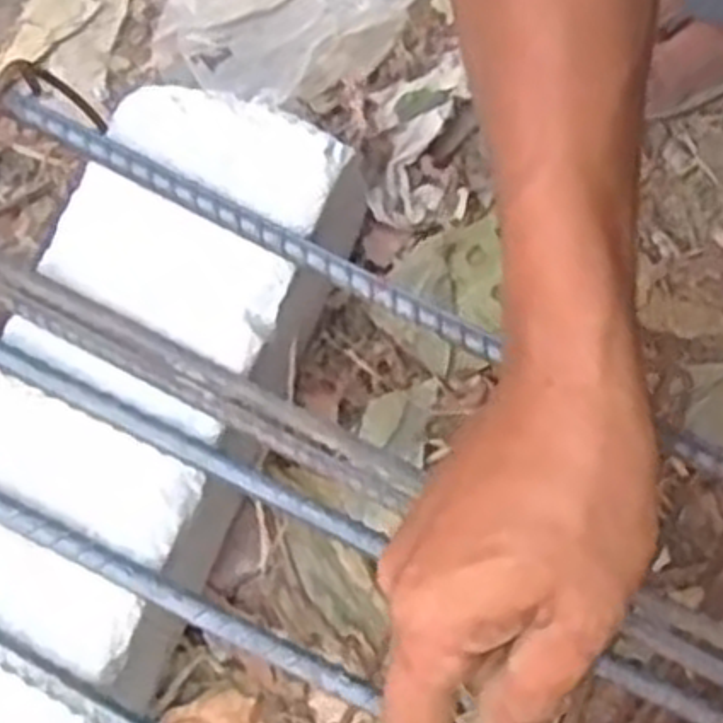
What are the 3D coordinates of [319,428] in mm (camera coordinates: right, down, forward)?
(-16, 26, 458)

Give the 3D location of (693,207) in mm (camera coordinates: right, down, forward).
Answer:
(163, -76, 565)

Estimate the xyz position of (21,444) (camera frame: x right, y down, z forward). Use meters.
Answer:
(-0.135, 0.033, 0.478)

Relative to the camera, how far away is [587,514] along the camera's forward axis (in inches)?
13.56

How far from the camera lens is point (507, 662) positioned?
1.186ft

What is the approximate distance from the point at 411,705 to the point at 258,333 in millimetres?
170

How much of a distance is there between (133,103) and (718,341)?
289 millimetres

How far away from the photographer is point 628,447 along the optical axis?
0.348 m

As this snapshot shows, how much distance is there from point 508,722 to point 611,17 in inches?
8.59

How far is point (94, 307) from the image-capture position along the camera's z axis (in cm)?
47.2

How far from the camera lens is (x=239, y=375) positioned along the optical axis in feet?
1.526

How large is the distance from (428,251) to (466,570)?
0.768 feet

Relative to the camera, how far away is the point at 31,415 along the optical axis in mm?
476

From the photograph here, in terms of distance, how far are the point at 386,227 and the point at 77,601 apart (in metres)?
0.222

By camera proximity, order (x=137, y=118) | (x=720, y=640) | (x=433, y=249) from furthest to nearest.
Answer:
(x=433, y=249) > (x=137, y=118) > (x=720, y=640)

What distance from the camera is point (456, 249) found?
0.554m

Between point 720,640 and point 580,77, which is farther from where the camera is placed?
point 720,640

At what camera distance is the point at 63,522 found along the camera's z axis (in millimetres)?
463

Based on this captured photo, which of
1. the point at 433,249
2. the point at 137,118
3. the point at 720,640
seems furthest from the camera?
the point at 433,249

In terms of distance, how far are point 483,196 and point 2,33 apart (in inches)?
10.35

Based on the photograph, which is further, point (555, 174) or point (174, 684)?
point (174, 684)

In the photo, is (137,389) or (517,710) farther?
(137,389)

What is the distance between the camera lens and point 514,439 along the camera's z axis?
356 millimetres
